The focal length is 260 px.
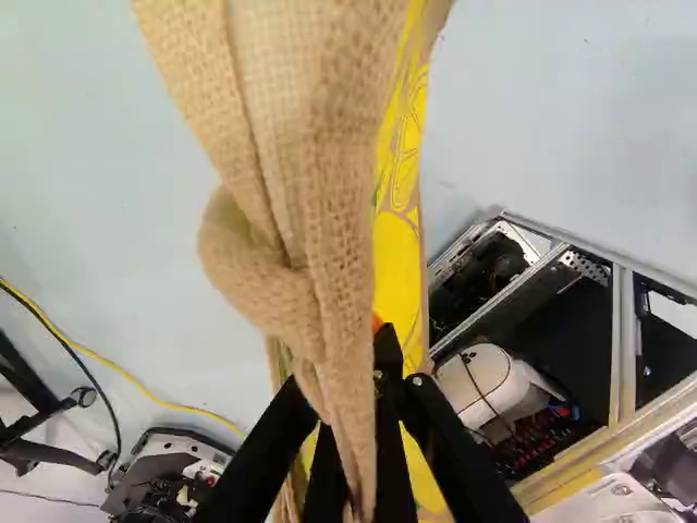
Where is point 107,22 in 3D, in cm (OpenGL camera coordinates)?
(-50.8, 50.6, -49.4)

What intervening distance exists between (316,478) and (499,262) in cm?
62.5

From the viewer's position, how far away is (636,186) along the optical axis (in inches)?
26.43

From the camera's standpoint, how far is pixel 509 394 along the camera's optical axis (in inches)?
13.47

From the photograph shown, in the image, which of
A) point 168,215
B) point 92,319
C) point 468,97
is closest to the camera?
point 468,97

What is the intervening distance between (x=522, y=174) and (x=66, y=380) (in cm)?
156.5

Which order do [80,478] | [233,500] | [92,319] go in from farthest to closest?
1. [80,478]
2. [92,319]
3. [233,500]

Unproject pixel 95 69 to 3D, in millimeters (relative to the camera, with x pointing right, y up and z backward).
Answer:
(-558, 431, -526)

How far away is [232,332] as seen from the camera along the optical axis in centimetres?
81.0

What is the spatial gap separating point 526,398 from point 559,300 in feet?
0.551

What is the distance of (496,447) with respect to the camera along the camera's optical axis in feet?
1.147

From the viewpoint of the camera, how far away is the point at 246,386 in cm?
90.4

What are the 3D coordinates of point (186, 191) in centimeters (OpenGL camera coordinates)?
(-42.1, 19.9, -63.8)

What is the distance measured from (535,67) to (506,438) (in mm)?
730

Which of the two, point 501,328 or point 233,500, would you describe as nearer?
point 233,500

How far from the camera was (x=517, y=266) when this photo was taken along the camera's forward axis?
23.72 inches

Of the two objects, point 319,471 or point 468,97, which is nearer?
point 319,471

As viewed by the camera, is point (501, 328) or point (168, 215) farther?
point (168, 215)

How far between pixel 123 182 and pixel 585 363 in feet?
3.196

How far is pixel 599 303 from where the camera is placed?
368 millimetres

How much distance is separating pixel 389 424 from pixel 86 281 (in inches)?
39.31

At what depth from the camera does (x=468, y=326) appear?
454 mm

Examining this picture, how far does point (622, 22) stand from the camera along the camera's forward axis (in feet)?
1.718
